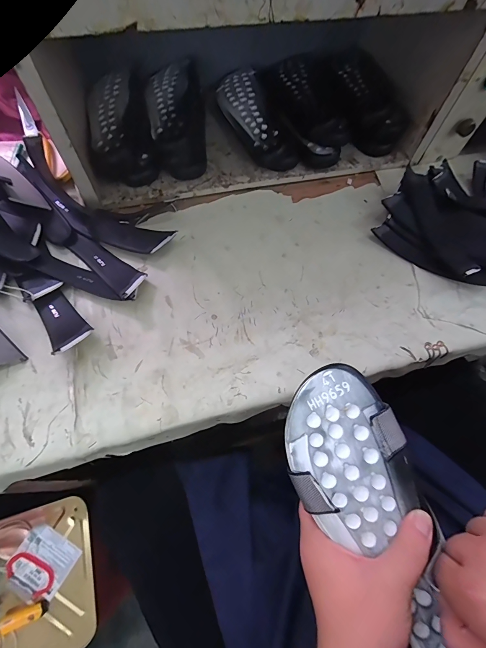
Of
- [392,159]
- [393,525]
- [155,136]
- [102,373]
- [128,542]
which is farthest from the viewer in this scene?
[392,159]

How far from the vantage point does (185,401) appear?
0.36 meters

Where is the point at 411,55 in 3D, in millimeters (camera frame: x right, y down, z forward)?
(243, -388, 439)

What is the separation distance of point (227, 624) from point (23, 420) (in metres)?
0.32

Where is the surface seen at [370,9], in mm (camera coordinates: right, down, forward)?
(145, -357, 346)

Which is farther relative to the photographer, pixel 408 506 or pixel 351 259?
pixel 351 259

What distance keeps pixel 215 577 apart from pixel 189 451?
6.85 inches

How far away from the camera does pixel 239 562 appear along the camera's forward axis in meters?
0.37

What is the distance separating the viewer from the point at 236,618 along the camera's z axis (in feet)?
1.08

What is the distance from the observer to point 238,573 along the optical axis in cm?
35.7

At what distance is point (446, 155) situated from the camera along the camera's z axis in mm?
559

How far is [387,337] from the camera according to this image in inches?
16.40

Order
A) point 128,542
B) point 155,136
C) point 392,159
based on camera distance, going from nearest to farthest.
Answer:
point 128,542 → point 155,136 → point 392,159

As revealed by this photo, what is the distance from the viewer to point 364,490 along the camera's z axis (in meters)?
0.24

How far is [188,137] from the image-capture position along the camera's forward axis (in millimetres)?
482

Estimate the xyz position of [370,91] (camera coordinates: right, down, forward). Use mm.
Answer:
(219, -401, 524)

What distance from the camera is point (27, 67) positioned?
31.5cm

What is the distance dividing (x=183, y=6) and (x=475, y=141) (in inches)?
21.93

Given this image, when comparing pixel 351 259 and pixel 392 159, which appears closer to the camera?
pixel 351 259

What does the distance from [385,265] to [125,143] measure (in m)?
0.43

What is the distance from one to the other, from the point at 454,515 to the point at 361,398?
26.1 centimetres

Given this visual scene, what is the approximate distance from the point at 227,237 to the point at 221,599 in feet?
1.53

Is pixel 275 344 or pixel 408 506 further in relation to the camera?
pixel 275 344
